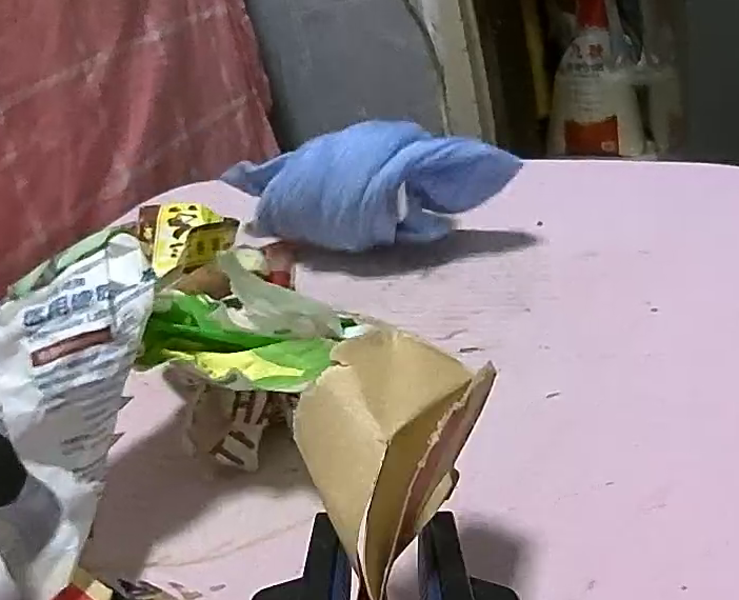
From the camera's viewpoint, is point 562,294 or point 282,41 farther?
point 282,41

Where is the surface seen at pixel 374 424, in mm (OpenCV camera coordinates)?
(1, 22, 114)

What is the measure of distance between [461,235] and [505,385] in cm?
11.7

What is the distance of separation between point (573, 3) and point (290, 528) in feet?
5.484

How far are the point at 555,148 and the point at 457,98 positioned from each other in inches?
37.81

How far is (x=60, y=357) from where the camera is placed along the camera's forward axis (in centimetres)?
14.8

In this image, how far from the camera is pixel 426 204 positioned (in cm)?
27.4

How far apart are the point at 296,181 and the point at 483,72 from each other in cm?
60.5

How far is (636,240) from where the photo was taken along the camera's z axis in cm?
26.8

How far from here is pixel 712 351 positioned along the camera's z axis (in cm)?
19.3

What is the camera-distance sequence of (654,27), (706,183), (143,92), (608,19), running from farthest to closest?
(608,19) → (654,27) → (143,92) → (706,183)

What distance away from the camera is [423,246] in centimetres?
30.2

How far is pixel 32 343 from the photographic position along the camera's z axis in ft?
0.487

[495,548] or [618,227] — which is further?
[618,227]

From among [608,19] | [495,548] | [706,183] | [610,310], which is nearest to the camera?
[495,548]

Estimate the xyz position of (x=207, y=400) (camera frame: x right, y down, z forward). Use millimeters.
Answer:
(-50, 31, 195)

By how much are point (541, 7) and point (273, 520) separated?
163.1 centimetres

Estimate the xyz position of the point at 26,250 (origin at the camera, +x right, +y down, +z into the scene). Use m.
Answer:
(-0.257, -0.042, 0.438)

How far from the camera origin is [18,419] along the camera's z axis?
14.6cm

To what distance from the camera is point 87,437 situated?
15.1 centimetres

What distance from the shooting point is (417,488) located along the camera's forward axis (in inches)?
4.29

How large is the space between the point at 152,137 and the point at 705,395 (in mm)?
517

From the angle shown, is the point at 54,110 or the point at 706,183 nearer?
the point at 706,183
